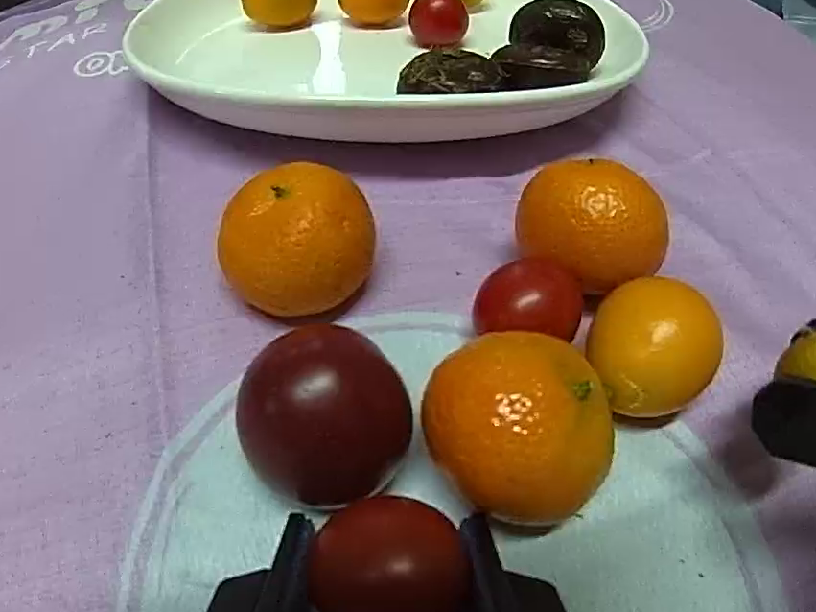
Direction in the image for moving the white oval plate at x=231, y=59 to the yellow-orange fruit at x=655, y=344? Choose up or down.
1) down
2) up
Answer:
1) down
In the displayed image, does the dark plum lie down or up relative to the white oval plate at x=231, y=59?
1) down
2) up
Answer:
1) down
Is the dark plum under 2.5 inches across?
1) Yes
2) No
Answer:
1) Yes
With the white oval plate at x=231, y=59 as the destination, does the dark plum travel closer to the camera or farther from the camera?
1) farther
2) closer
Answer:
1) farther
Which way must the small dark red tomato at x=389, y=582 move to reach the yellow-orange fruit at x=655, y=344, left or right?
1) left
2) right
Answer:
2) right
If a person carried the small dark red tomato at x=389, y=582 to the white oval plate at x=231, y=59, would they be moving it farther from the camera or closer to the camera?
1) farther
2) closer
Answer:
1) farther
